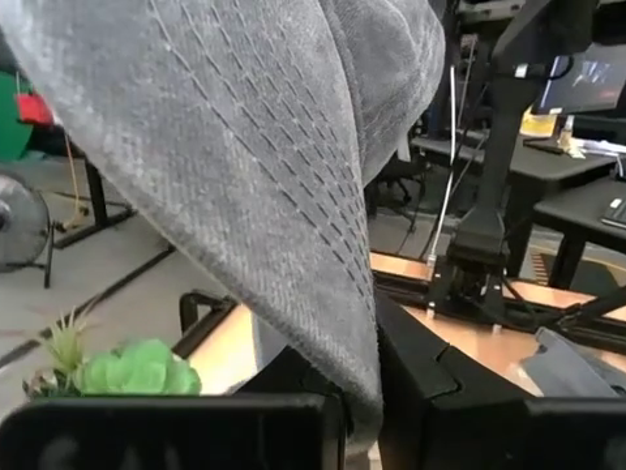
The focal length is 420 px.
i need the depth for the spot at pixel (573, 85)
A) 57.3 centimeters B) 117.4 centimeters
B
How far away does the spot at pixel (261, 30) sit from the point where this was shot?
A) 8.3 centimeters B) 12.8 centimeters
A
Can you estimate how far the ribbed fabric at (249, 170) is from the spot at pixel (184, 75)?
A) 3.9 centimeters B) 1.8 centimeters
B
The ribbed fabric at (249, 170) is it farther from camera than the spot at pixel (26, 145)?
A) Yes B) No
B
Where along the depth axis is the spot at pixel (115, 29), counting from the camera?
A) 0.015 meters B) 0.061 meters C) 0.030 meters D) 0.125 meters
B
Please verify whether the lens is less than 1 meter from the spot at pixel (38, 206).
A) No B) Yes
A
